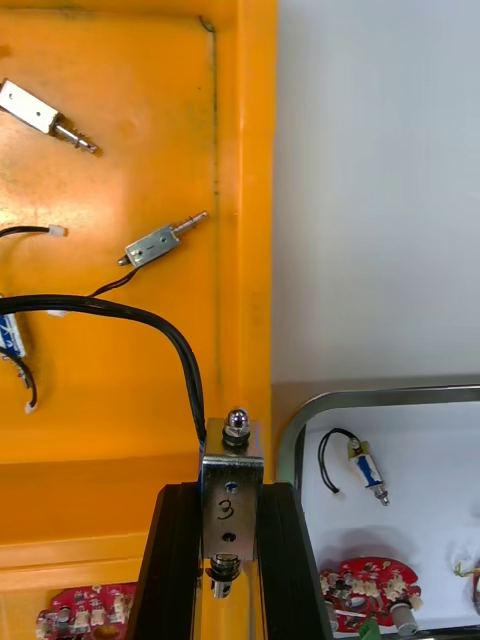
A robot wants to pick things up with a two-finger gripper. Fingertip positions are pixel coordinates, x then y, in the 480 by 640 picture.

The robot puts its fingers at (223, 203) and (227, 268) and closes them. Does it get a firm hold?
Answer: No

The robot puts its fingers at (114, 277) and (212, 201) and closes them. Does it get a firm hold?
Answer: Yes

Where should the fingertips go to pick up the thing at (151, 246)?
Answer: [[148, 213], [179, 266]]

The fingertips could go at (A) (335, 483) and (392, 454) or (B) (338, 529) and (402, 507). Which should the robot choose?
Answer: A

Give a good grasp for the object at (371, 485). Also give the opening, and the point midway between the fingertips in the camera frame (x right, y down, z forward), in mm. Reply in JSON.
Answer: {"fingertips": [[342, 480], [387, 461]], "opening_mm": 36, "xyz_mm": [98, 117, 285]}

